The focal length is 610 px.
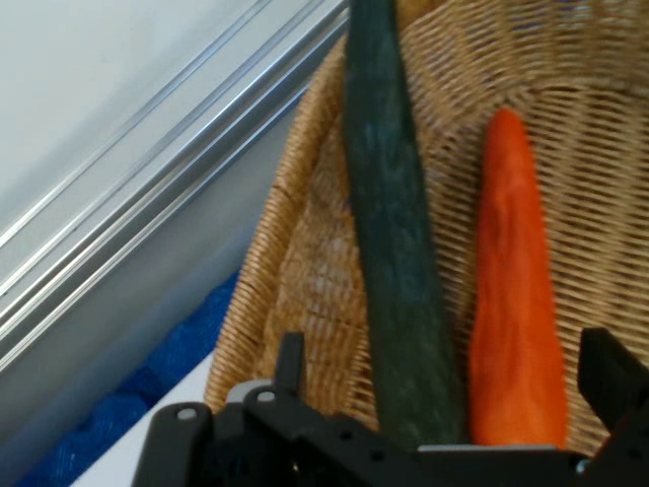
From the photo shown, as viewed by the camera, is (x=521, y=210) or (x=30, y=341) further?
(x=30, y=341)

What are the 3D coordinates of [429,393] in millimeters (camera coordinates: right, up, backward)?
(43, -62, -252)

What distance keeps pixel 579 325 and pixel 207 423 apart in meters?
0.226

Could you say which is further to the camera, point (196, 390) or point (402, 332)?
point (196, 390)

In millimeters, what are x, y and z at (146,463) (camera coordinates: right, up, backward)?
(-31, -38, -107)

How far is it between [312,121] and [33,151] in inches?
9.89

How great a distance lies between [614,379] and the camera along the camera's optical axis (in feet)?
0.486

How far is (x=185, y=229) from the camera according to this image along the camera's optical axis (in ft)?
1.673

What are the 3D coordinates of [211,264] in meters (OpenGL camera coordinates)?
(-0.108, -0.020, -0.581)

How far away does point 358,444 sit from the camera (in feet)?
0.353

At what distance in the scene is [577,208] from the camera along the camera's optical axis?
312mm

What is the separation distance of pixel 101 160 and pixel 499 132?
0.275 m

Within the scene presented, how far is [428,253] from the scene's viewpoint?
0.263m

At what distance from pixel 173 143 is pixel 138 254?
112 mm

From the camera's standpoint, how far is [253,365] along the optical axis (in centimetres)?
27.9

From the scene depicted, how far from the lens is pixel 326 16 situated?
0.422 meters

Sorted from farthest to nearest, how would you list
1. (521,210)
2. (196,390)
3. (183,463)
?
(196,390) > (521,210) > (183,463)

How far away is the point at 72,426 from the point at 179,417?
22.39 inches

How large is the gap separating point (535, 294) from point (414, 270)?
0.197 ft

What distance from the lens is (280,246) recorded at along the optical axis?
0.934ft

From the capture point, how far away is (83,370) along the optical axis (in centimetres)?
57.3

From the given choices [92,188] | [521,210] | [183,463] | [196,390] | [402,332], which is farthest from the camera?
[92,188]

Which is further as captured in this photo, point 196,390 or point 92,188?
point 92,188
